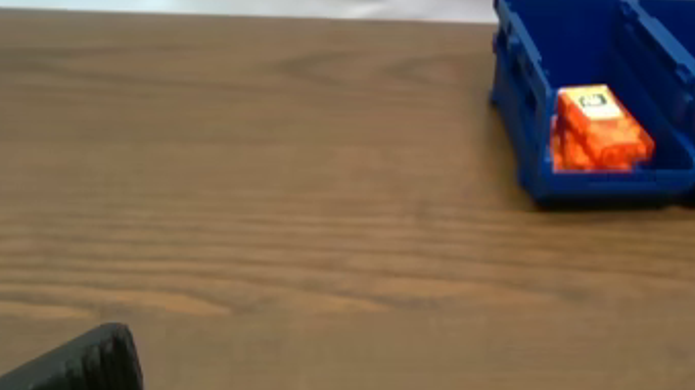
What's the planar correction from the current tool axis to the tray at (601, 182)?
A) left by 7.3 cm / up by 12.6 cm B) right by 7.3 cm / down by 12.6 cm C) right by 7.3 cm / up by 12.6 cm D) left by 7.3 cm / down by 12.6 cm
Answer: B) right by 7.3 cm / down by 12.6 cm
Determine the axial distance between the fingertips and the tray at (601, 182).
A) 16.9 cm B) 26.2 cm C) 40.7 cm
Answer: B) 26.2 cm
